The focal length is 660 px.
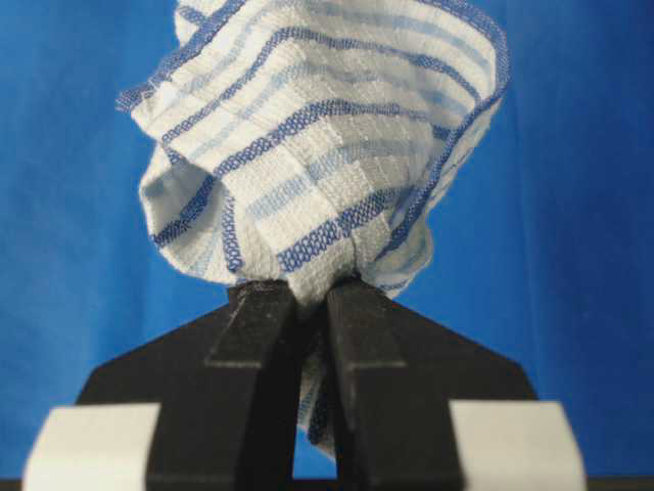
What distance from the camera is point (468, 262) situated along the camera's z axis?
0.49 m

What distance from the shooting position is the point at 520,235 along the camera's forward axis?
0.50 meters

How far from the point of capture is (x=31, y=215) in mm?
461

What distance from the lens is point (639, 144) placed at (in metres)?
0.53

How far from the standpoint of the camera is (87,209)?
0.47 metres

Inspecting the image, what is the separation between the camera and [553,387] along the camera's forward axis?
46.4 centimetres

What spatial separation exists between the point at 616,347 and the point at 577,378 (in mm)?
38

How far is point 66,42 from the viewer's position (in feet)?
1.66

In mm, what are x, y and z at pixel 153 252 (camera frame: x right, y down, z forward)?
(-118, -2, 463)

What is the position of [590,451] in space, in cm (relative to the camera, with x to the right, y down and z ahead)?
(18.1, 13.3, 45.1)

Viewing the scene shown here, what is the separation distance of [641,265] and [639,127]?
0.388ft

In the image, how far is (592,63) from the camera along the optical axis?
551 mm

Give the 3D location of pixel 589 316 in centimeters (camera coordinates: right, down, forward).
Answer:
(19.3, 4.5, 48.1)

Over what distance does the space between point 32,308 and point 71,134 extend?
130 millimetres

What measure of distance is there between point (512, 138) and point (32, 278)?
1.210ft

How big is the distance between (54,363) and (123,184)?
5.21 inches

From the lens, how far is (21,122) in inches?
18.93

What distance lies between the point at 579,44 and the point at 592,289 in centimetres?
21.5
